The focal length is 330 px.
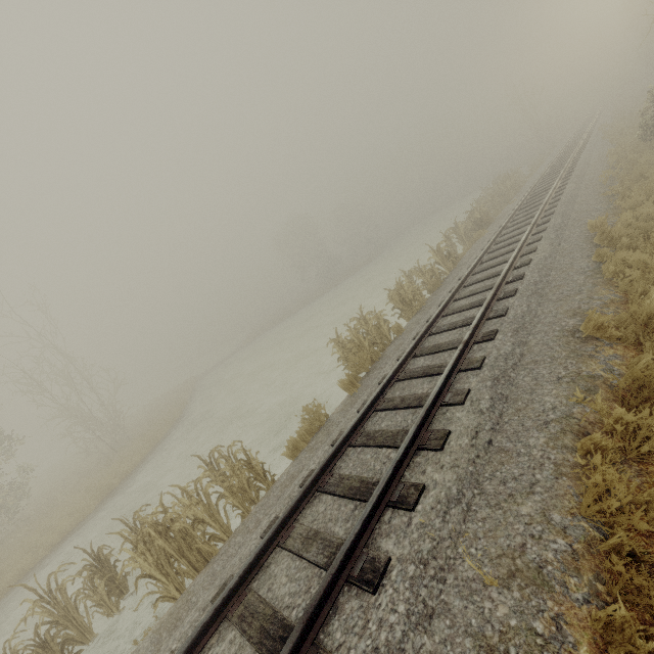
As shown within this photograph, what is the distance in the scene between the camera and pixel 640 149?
1401 cm

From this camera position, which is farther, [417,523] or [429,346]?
[429,346]

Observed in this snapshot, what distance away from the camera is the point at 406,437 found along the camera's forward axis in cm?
501

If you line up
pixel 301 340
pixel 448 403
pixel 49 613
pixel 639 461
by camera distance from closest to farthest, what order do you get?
pixel 639 461, pixel 448 403, pixel 49 613, pixel 301 340

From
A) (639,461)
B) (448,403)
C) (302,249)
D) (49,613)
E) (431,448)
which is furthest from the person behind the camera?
(302,249)

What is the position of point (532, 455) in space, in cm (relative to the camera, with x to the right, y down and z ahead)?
(249, 155, 395)

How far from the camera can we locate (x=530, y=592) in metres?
2.81

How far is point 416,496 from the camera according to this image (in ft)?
13.6

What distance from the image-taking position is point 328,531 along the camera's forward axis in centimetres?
454

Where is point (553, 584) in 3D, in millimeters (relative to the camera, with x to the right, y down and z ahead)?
(1949, 2214, 2816)

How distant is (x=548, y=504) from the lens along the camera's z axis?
133 inches

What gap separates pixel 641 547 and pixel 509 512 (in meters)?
1.05

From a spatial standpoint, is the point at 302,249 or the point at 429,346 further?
the point at 302,249

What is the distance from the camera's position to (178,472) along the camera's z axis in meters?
13.6

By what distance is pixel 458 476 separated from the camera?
4180mm

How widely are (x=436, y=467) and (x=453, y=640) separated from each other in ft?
6.08

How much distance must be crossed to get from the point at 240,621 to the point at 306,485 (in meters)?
1.86

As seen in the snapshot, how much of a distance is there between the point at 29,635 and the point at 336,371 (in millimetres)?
11603

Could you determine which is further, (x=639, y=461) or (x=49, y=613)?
(x=49, y=613)

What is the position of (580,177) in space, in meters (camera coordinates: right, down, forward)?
(12.07, -7.12, 15.55)
